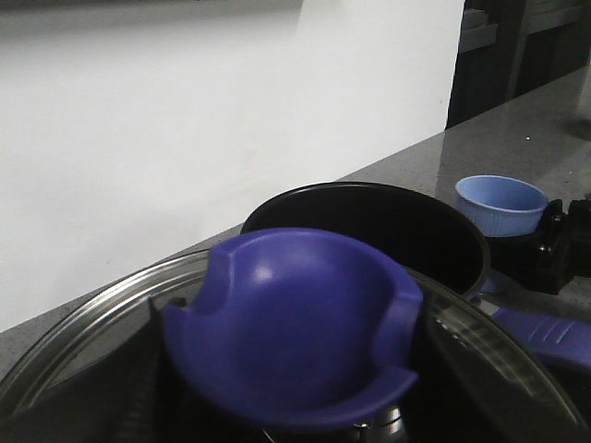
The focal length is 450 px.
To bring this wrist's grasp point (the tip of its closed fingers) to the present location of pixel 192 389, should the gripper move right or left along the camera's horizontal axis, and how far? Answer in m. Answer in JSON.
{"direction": "left", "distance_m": 0.018}

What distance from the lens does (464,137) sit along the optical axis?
834 millimetres

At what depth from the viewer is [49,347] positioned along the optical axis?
0.141 m

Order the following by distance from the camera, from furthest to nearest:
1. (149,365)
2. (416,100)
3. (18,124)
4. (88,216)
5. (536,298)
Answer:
(416,100) > (536,298) > (88,216) > (18,124) > (149,365)

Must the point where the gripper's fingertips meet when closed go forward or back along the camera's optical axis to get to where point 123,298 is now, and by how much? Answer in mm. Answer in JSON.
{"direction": "forward", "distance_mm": 54}

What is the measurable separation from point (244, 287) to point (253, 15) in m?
0.445

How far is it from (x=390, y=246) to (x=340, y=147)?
28.7 cm

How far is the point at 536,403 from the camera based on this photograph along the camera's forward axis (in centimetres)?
7.5

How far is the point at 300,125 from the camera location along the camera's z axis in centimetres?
59.9

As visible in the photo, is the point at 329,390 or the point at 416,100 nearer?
the point at 329,390

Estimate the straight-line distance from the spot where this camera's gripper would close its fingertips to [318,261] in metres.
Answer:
0.019

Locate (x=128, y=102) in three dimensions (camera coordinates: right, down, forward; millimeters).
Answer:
(-159, -95, 436)

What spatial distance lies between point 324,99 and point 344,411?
559 mm

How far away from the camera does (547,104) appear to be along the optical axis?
3.185 ft

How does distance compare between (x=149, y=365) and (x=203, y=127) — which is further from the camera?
(x=203, y=127)

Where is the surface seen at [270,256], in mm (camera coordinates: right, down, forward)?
(-7, 14, 117)

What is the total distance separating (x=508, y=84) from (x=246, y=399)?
1.515m

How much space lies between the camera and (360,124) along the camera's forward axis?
0.682 meters

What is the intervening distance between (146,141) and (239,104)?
117mm

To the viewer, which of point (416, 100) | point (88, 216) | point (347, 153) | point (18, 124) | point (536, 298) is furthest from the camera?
point (416, 100)

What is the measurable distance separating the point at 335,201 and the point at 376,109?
13.18 inches

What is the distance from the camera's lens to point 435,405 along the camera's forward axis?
0.088 m

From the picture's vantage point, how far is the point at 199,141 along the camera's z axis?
50.5 cm

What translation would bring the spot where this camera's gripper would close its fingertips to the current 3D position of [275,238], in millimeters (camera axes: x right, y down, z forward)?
(-5, -24, 2)

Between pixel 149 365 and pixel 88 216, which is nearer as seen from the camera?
pixel 149 365

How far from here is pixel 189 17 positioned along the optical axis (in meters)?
0.447

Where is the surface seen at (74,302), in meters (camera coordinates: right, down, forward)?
(-0.227, 0.101, 0.470)
